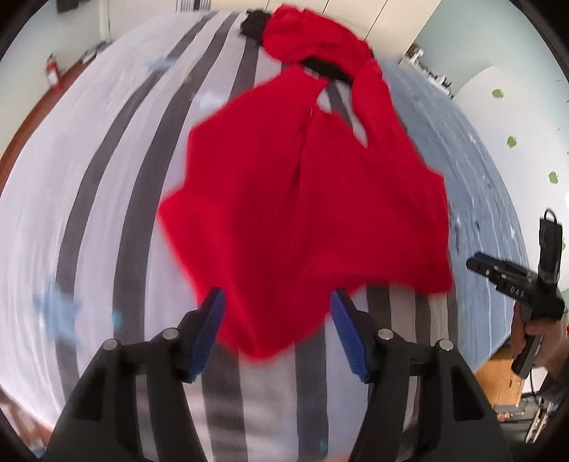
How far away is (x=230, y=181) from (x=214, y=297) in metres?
0.20

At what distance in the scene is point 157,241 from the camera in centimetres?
24.7

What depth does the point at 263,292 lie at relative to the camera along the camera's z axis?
231 millimetres

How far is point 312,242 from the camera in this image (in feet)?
0.88

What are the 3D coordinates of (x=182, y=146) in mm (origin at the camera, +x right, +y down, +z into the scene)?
(-150, -131, 302)

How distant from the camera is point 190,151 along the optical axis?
29.0 cm

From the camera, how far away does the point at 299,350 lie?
0.762 ft

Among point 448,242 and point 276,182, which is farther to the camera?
point 448,242

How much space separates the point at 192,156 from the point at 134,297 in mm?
208

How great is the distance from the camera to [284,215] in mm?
274

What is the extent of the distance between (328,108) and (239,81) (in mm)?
203

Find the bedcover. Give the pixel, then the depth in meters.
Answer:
[107,178], 0.257 meters

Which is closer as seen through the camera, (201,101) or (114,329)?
(114,329)

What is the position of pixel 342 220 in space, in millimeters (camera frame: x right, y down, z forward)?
(86, -14, 288)

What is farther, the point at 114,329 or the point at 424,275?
the point at 424,275

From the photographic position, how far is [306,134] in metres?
0.34

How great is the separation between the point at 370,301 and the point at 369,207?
5.35 inches

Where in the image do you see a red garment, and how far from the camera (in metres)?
[306,199], 0.287 metres

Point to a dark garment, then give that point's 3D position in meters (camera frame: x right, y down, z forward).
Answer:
(322,68), at (0.115, -0.423, 0.446)

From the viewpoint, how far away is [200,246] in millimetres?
240
